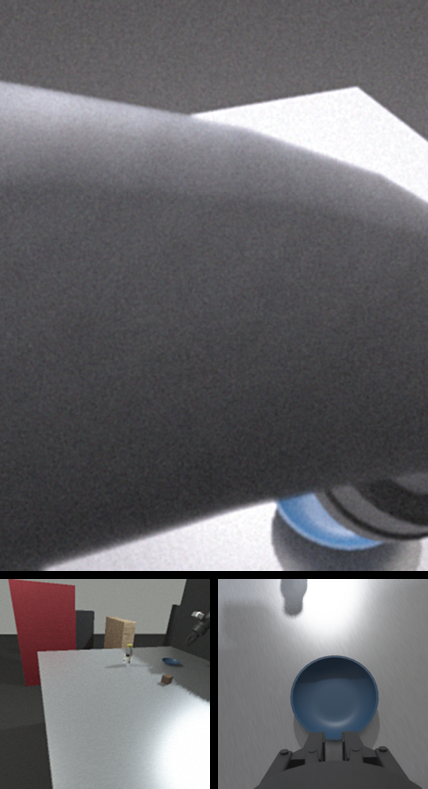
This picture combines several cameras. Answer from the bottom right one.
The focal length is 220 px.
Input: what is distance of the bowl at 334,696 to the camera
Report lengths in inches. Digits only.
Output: 11.5
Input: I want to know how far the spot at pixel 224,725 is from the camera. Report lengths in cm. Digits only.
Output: 29.2
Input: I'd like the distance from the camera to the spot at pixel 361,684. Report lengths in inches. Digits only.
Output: 11.4
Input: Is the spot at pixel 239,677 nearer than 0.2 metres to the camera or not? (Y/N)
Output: N
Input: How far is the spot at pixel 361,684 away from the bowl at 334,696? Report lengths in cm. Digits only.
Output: 4.0
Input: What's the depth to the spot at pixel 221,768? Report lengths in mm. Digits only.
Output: 273
